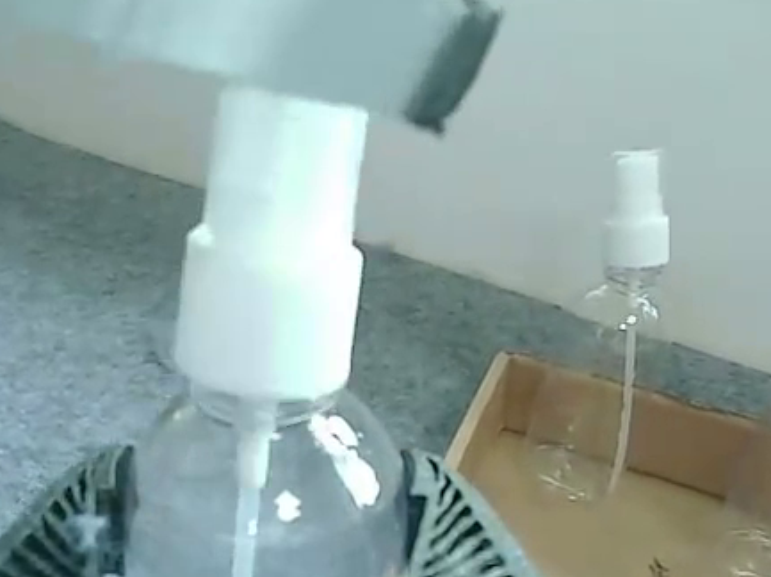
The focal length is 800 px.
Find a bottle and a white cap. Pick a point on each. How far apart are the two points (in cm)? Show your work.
Bottle: at (579, 431), depth: about 35.6 cm
White cap: at (638, 219), depth: about 28.5 cm
Offset in the image plane: about 8.5 cm
Depth offset = 35.6 - 28.5 = 7.1 cm
Distance = sqrt(offset in the image plane^2 + depth offset^2) = sqrt(8.5^2 + 7.1^2) = 11.1 cm
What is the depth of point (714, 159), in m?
0.41
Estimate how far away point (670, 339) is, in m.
0.46
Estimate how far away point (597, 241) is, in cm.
46.4
